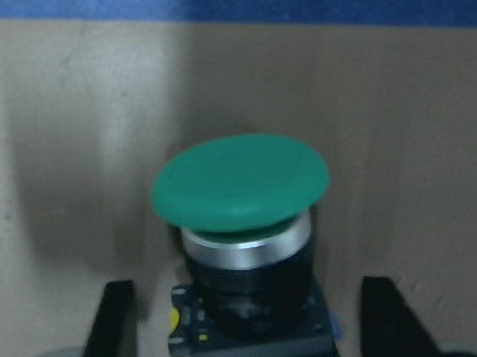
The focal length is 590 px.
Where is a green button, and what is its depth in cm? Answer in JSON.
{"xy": [240, 183], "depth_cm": 12.7}
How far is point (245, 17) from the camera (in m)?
0.141
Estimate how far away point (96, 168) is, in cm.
15.0
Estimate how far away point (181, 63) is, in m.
0.144
